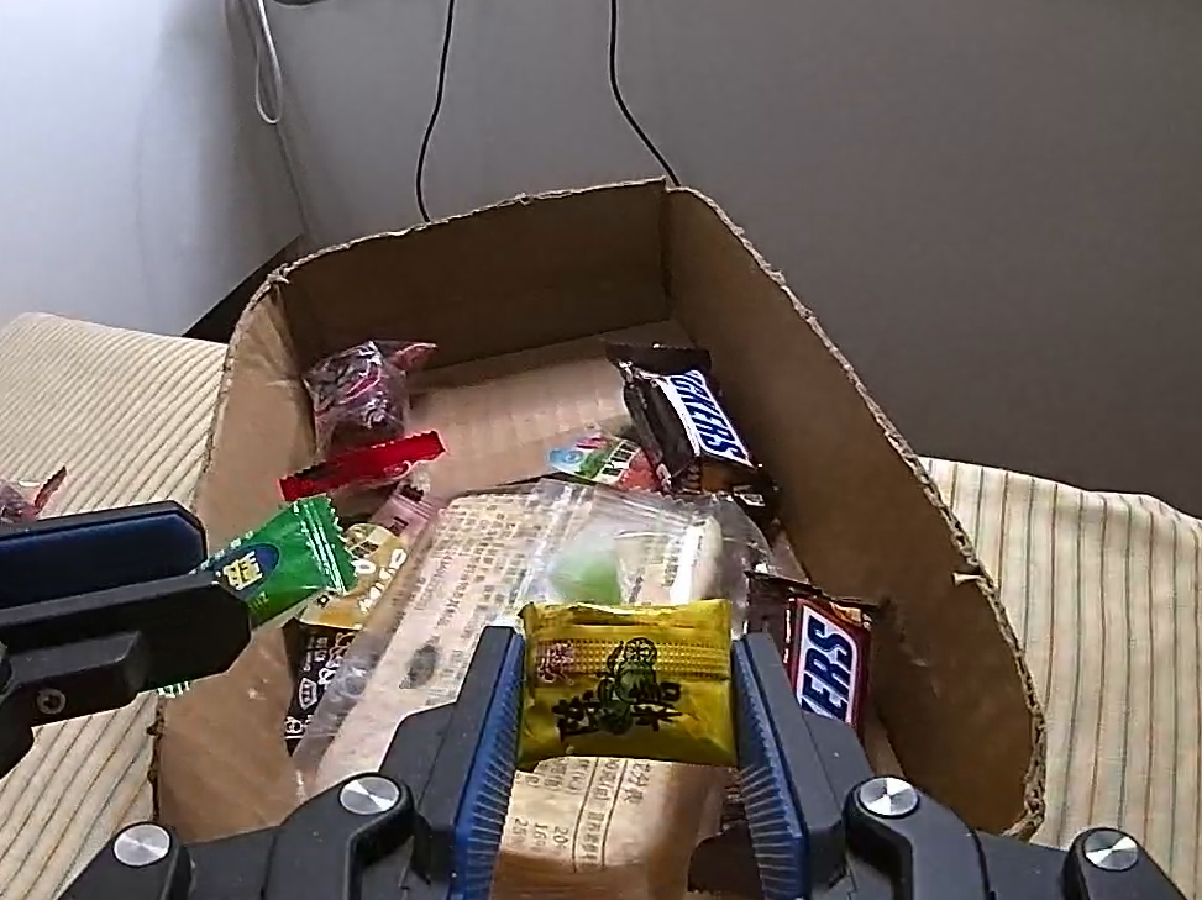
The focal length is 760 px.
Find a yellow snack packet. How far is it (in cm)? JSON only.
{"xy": [628, 682], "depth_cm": 10.9}
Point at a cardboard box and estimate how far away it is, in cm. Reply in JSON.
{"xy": [875, 435], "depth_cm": 17.9}
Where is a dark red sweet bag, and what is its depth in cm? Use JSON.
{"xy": [362, 398], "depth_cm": 23.8}
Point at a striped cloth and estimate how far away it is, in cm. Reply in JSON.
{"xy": [1196, 620], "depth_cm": 18.6}
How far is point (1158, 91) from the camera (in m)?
0.348
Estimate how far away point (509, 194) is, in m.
0.583
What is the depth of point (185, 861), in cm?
6.4
